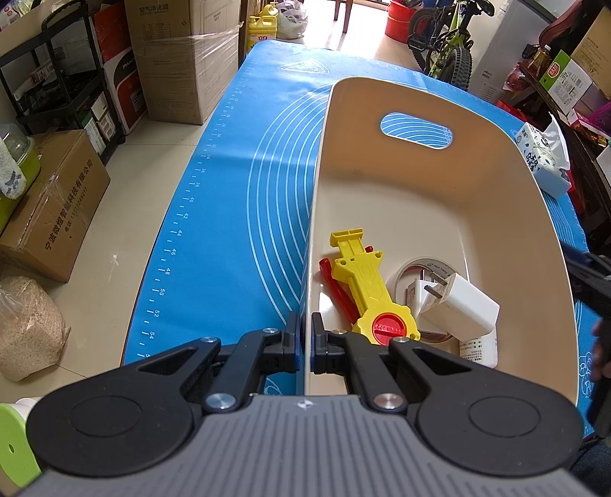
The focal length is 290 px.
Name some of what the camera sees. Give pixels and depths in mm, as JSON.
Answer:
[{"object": "tape roll", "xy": [431, 265], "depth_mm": 261}, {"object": "beige bin", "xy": [496, 214], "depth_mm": 248}, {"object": "bicycle", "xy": [447, 41], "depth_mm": 734}, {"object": "white charger", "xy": [454, 301], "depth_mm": 184}, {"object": "blue mat", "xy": [229, 191], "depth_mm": 275}, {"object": "red stick", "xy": [336, 287], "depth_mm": 235}]

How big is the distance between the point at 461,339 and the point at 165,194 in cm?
83.5

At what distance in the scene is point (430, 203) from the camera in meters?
0.307

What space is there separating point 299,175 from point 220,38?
2.826 feet

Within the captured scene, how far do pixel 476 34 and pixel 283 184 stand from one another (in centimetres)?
161.4

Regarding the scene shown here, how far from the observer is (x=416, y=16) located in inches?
44.32

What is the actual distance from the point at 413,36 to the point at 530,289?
109.3 cm

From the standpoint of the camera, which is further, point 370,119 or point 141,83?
point 141,83

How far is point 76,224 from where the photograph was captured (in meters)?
0.621

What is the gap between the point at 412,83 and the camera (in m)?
0.445

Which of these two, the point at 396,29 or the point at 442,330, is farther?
the point at 396,29

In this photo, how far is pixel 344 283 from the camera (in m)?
0.226

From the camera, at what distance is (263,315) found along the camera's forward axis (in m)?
0.226

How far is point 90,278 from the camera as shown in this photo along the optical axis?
629mm

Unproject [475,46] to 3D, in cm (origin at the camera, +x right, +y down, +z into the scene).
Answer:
(90.8, -109.6, 104.6)

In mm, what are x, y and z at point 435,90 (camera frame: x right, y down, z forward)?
(249, -308, 450)

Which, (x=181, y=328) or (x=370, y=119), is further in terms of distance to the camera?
(x=370, y=119)

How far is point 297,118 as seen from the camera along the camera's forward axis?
1.117 ft
